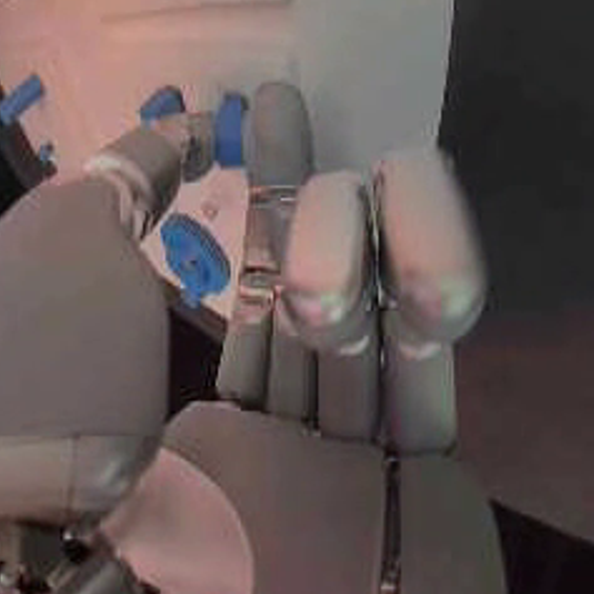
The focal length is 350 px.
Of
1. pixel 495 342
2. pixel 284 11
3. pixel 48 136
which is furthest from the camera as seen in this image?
pixel 48 136

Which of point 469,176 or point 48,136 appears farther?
point 48,136

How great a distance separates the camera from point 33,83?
0.17m

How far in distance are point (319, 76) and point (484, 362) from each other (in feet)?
0.48

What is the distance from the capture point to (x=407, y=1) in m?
0.08

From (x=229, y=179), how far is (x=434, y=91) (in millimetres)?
103

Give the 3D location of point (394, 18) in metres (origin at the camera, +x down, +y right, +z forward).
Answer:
(-0.063, 0.033, 0.086)

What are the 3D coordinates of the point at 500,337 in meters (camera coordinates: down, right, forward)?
(0.019, 0.102, 0.160)

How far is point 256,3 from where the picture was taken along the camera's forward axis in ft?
0.31

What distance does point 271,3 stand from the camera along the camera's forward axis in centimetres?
9.4

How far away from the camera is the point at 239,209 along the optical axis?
17.7 cm

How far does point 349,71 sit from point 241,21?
0.135 ft

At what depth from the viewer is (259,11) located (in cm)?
9.7

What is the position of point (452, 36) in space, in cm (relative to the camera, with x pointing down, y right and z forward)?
(-5.8, 5.0, 8.6)

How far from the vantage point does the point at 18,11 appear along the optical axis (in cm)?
14.3

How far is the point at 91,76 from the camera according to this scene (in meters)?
0.15

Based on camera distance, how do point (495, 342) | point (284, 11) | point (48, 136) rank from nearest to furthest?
point (284, 11) → point (495, 342) → point (48, 136)

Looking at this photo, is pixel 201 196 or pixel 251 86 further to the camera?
pixel 201 196

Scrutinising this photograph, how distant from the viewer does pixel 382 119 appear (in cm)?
11.0

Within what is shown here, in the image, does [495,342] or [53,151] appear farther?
[53,151]

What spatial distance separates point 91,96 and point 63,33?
3.7 cm

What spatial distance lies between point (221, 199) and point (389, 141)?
3.85 inches
